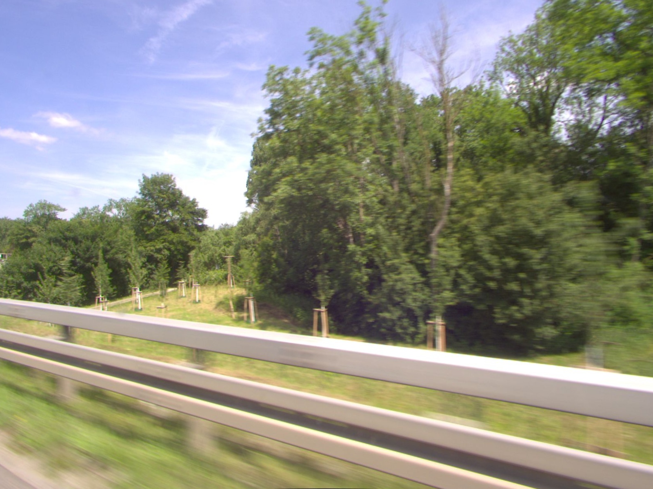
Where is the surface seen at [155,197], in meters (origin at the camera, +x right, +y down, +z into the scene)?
(-25.54, -6.77, 59.65)

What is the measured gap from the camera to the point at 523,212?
18113mm

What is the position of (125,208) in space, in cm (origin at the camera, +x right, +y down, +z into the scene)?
(-3061, -524, 6086)

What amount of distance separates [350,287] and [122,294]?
38318 mm

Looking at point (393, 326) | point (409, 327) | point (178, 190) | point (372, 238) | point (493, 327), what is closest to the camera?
point (493, 327)

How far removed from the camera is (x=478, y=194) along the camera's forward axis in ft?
69.3

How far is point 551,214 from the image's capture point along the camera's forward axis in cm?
1721

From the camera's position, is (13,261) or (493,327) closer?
(493,327)

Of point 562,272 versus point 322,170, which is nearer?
point 562,272

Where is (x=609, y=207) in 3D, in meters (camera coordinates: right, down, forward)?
(18.98, -2.40, 27.14)

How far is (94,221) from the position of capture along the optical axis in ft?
159

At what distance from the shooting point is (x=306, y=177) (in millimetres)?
22570

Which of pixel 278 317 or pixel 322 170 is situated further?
pixel 278 317

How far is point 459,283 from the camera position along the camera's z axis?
2152cm

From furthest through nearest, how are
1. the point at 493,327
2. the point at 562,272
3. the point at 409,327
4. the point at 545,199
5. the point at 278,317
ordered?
the point at 278,317, the point at 409,327, the point at 493,327, the point at 545,199, the point at 562,272

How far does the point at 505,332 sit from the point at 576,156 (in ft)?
54.6

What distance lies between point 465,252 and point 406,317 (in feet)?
16.0

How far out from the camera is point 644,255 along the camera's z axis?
72.5 feet

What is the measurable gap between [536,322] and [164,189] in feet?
181

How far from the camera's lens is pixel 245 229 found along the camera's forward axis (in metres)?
57.6

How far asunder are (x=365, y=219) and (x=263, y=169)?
7771 mm

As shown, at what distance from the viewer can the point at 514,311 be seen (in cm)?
1699

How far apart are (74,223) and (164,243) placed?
14.2m
